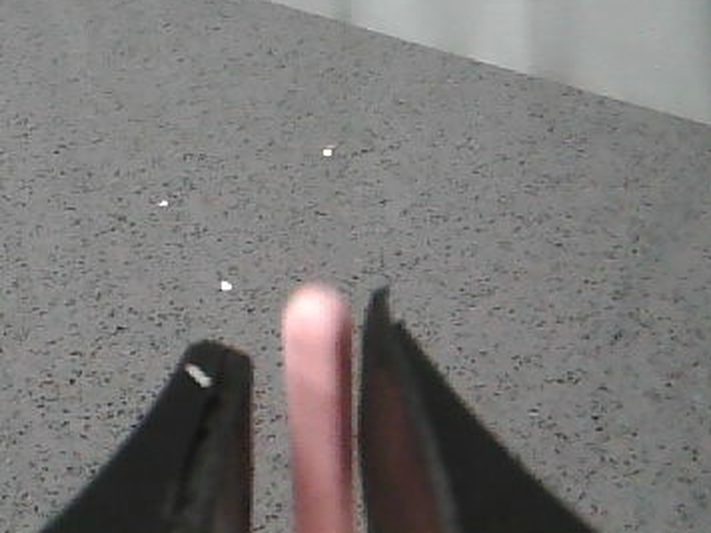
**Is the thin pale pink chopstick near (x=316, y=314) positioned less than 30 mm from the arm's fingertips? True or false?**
True.

